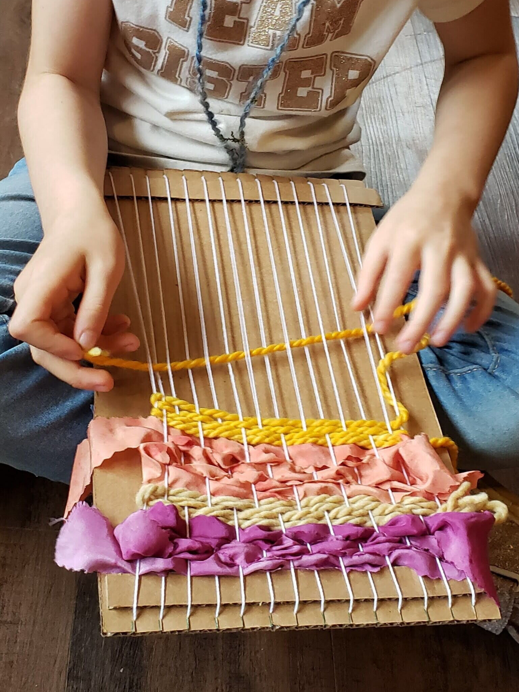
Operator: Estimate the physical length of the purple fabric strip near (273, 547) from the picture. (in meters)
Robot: 0.273 m
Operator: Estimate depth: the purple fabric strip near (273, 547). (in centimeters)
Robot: 57.5 cm
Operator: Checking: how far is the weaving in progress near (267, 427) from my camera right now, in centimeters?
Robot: 63.9 cm
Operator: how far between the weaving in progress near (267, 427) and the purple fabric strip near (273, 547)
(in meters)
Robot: 0.096 m
